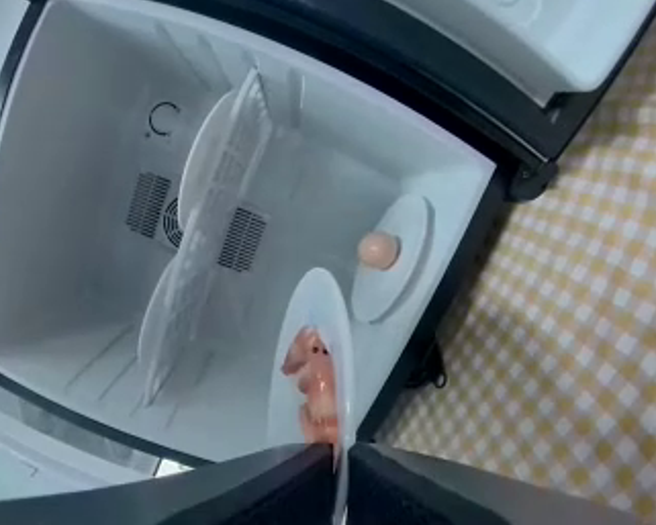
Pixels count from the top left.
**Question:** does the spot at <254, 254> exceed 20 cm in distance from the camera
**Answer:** Yes.

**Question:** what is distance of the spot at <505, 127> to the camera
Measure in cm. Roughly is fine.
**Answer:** I'd estimate 19 cm.

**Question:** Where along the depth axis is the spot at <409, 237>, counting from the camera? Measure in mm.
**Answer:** The camera is 310 mm from the spot at <409, 237>.

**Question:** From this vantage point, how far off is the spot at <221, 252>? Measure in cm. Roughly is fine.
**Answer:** 44 cm.

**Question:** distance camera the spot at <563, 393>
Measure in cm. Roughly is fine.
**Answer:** About 16 cm.

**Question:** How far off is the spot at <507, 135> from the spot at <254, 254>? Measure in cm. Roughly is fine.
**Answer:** Estimated: 35 cm.

